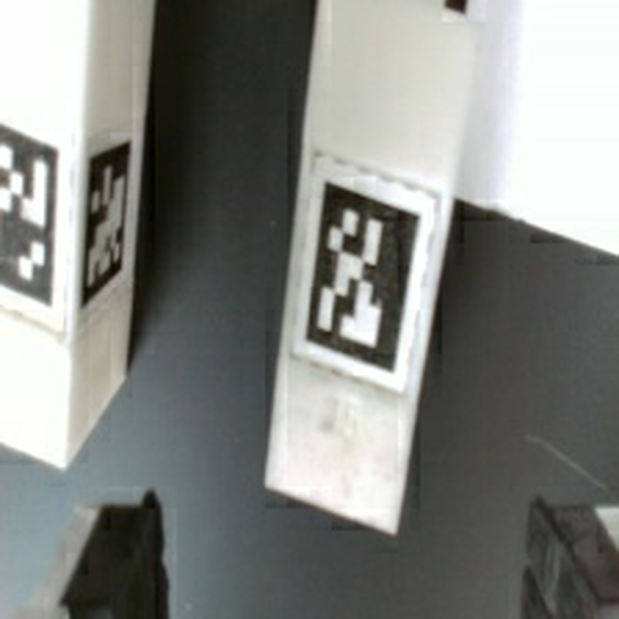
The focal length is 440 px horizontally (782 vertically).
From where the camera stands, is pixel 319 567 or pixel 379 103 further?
pixel 319 567

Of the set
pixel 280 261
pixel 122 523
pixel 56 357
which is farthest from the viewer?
pixel 280 261

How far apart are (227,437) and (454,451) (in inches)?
2.64

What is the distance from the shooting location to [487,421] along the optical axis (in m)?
0.126

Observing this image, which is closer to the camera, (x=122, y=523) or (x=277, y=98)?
(x=122, y=523)

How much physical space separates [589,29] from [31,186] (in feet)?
0.424

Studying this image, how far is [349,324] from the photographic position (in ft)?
0.303

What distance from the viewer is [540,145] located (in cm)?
11.2

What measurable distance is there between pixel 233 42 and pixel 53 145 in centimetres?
4.4

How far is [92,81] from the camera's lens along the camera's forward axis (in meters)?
0.089

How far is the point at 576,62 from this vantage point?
0.108 meters

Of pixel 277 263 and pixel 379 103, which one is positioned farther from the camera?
pixel 277 263

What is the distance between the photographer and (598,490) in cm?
12.8

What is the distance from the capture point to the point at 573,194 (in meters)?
0.113

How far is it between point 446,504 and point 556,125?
2.60 inches

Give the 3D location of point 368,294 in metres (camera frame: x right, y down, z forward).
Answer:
(0.011, -0.001, 0.091)

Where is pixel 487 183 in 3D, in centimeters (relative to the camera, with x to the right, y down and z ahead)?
(4.5, -1.8, 11.4)

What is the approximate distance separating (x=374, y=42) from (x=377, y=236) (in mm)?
21

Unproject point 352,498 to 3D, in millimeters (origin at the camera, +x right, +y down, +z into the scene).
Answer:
(9, 25, 99)

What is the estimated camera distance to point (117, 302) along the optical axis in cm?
11.7

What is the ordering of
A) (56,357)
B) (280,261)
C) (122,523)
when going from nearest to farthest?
(122,523), (56,357), (280,261)

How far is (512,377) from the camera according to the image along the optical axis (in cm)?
12.3
